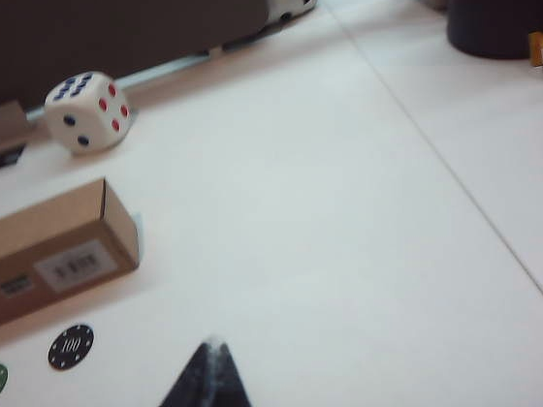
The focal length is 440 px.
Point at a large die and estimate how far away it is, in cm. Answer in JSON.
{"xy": [86, 107], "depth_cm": 56.1}
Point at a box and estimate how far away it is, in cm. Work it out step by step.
Pixel: (71, 242)
Edges: (8, 216), (45, 305)
Size in pixels = √((45 - 8)² + (305 - 216)²) = 96 px
Actual size ≈ 8.9 cm
Distance = focal length · actual size / size in pixels = 440 · 8.9 / 96 = 40.8 cm
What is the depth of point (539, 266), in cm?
29.9
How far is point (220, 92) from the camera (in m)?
0.640
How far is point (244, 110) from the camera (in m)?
0.579
